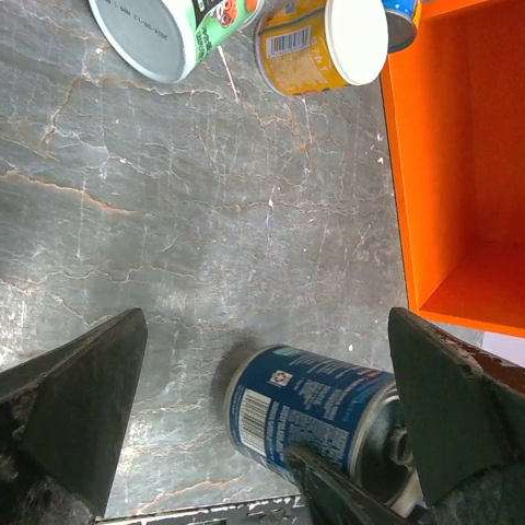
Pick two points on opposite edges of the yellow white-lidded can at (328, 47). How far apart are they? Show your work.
True span ~ 9.4 cm
Edge pixels: (256, 47), (387, 47)
Span in the image = 387 - 256 = 131 px
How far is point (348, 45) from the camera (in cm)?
27.7
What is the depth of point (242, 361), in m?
0.334
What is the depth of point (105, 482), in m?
0.113
